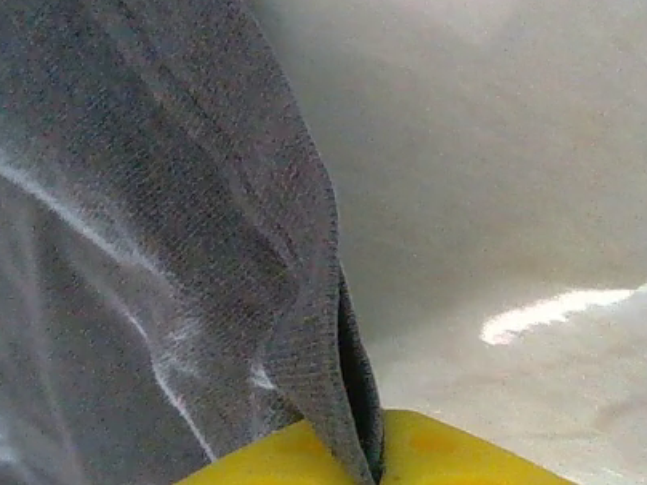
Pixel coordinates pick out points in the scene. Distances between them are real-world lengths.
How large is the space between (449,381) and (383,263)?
2.7 cm

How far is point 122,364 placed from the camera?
15.0 cm

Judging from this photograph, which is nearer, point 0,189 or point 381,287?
point 381,287

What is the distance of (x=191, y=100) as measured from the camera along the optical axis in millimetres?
103

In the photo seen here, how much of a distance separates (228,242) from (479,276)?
4.4 centimetres

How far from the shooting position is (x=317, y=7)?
0.085 meters

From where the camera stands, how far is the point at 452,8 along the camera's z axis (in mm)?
76

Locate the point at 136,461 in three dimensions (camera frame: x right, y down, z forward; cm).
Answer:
(-4.8, 5.6, 16.7)

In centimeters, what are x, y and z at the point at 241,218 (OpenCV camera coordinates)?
(-1.4, -0.4, 11.0)

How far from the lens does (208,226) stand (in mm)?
112

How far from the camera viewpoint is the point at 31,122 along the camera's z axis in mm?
116

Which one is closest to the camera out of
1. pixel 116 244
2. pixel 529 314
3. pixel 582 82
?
pixel 582 82

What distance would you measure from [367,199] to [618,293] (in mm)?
40

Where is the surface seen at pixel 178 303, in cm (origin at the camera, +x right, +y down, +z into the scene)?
(-2.6, 1.1, 11.8)

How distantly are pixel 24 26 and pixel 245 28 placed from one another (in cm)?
4.4

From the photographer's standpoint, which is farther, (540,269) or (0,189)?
(0,189)

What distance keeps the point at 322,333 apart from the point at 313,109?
0.110 ft

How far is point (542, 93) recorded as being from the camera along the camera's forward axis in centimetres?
7.7

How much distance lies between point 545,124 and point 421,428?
4.3cm

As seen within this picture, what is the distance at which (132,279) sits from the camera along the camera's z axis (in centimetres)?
12.8

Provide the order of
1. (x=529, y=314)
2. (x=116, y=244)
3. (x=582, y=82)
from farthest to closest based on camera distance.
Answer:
(x=116, y=244) > (x=529, y=314) > (x=582, y=82)

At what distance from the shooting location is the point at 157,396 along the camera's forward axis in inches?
5.88

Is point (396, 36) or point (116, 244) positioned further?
point (116, 244)
